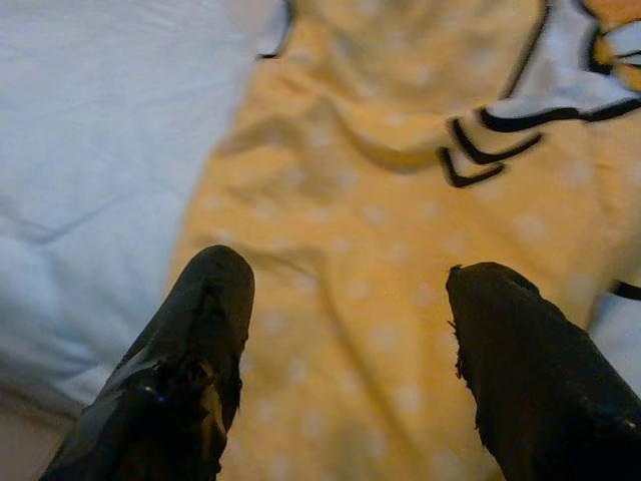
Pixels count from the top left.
Is the surface at x=304, y=304 nearer the camera than the surface at x=244, y=146 is? Answer yes or no.
Yes.
Distance of the surface at x=216, y=261 relative to the surface at x=244, y=146, in mm?
About 169 mm.
whats closer to the camera the surface at x=518, y=219 or the surface at x=216, y=261
The surface at x=216, y=261.
How far is it from the surface at x=90, y=397 over to the surface at x=304, y=304, in mm?
About 179 mm.
Tell me the distance between the camera and the surface at x=90, y=397. (in mm)
About 274 mm.
whats closer to the camera the surface at x=60, y=108 or the surface at x=628, y=132
The surface at x=628, y=132.
Between the surface at x=60, y=108 and the surface at x=628, y=132, how far is it, in mm?
About 386 mm.
